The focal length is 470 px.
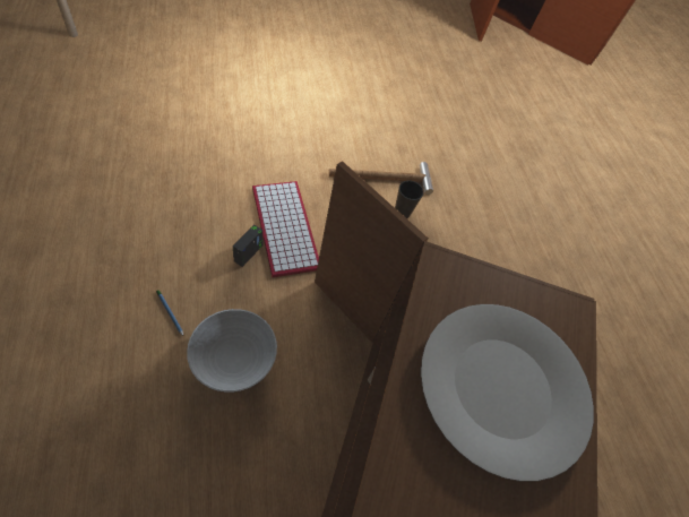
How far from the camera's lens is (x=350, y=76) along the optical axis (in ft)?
5.50

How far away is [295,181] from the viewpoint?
1351 mm

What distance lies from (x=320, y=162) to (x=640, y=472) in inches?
44.78

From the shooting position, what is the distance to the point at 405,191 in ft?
4.36

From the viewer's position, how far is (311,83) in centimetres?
162.4

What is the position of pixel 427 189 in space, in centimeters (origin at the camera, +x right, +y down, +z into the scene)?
(24.8, -20.7, 139.9)

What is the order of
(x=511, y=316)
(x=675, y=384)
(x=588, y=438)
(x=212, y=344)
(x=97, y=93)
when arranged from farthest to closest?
(x=97, y=93), (x=675, y=384), (x=212, y=344), (x=511, y=316), (x=588, y=438)

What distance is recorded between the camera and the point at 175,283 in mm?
1136

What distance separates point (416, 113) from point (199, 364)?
110.7 centimetres

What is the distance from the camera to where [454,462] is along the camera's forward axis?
58.7 cm

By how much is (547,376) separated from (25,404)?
0.98 metres

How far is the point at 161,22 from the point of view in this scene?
1.69 metres

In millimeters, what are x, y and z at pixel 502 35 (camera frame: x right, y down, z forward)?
(673, -947, 1984)

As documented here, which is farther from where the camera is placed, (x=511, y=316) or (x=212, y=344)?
(x=212, y=344)

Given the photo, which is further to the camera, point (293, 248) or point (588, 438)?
point (293, 248)

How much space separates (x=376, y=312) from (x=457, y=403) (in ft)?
1.37

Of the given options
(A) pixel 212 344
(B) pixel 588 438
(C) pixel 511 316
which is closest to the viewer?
(B) pixel 588 438

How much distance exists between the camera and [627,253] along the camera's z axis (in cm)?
141.0

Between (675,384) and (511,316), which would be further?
(675,384)

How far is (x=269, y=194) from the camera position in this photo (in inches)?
51.49

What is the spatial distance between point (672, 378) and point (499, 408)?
85.9cm

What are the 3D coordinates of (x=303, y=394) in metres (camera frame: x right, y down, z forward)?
(-0.091, 0.302, 1.036)

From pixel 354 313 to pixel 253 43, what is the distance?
3.746 ft
